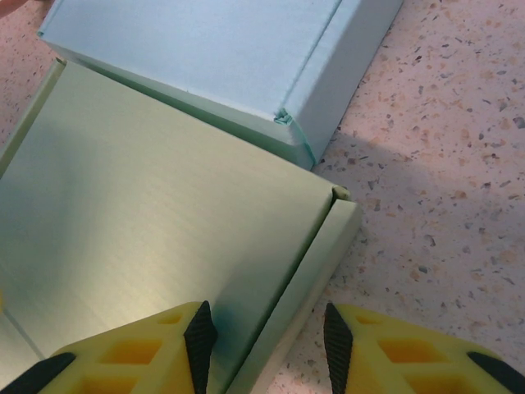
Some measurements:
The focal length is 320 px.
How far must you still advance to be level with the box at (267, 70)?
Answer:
43 millimetres
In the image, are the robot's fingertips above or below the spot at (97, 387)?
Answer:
Above
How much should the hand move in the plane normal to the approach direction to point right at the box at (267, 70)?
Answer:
Left: 1 millimetre, up: 64 millimetres
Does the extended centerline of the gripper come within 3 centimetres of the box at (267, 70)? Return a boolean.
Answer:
False
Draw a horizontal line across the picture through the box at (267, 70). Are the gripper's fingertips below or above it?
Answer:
Below
